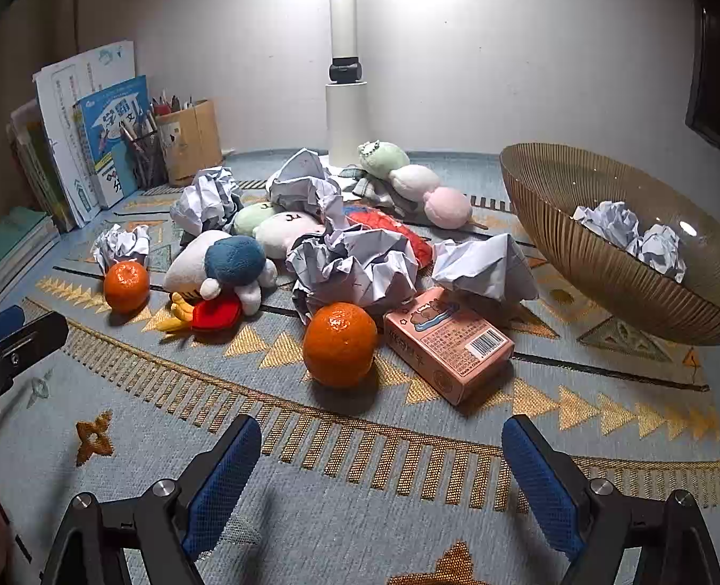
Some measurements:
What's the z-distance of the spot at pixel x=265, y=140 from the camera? It's roughly 44.8 cm from the lens.
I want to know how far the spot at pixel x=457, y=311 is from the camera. Looks like 16.6 cm.
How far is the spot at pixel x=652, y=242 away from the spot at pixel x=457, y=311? Close to 18.5 cm.
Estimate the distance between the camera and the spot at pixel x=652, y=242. 17.8 cm or so.
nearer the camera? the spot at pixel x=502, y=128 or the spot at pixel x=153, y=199 Going with the spot at pixel x=502, y=128.
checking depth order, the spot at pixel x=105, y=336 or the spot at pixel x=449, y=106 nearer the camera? The spot at pixel x=105, y=336 is closer to the camera.
